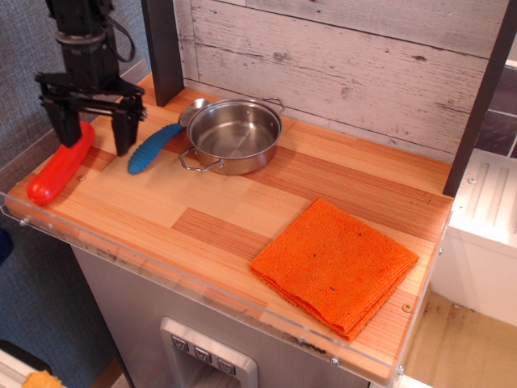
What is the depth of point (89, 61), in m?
0.412
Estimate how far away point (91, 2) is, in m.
0.395
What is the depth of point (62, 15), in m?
0.392
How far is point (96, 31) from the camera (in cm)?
41.0
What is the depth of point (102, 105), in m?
0.443
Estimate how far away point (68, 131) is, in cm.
46.6
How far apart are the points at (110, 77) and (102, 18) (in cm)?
5.7
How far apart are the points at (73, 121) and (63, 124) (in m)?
0.018
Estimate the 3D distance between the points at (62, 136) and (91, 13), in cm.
12.3
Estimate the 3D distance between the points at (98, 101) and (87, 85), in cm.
2.5
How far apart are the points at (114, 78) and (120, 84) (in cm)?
1.4
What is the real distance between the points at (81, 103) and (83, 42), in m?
0.067
